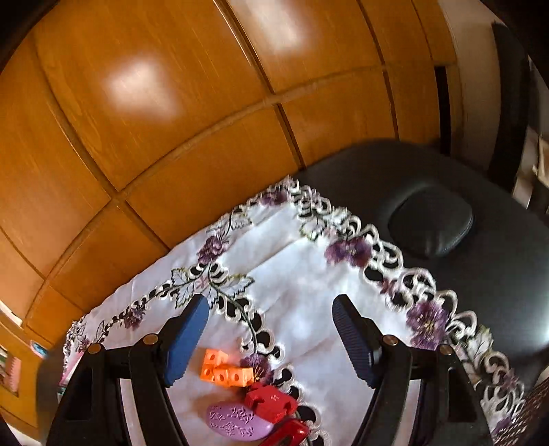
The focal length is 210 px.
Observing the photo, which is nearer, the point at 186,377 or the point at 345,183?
the point at 186,377

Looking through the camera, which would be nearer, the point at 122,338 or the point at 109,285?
the point at 122,338

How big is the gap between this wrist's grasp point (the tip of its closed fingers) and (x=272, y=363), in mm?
114

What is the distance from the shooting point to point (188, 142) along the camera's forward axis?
1.181 feet

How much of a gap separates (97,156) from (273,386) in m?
0.476

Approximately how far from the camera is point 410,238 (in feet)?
0.753

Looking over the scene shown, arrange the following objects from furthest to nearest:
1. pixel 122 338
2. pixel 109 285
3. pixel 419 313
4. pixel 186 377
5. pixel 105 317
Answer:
pixel 109 285 → pixel 105 317 → pixel 122 338 → pixel 186 377 → pixel 419 313

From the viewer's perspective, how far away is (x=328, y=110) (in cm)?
42.3

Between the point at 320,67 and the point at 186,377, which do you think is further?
the point at 320,67

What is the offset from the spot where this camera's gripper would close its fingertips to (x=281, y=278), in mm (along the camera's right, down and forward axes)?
(14, 13, 137)

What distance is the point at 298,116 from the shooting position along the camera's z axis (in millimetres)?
410

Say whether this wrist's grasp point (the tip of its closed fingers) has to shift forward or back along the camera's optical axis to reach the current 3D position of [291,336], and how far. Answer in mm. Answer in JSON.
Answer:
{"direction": "forward", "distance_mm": 81}

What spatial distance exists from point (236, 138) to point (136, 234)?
1.006ft

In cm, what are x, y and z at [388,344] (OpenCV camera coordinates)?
(4.8, 4.2, 6.7)

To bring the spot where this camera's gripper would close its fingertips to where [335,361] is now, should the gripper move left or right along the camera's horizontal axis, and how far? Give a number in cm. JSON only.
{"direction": "right", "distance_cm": 6.2}

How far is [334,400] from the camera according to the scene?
146 millimetres

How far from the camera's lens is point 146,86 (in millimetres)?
260

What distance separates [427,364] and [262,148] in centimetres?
45.2

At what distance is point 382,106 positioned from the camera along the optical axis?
0.462m

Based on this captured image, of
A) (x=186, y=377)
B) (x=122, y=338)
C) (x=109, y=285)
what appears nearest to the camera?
(x=186, y=377)

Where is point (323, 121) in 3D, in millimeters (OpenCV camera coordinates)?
(126, -282, 435)

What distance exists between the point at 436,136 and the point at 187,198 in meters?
0.993

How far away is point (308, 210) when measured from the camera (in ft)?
1.094

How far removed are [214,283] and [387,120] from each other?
643 mm

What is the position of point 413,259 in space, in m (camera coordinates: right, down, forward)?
(0.170, 0.024, 0.208)

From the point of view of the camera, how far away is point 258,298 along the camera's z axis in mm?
260

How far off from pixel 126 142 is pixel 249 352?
1.355 feet
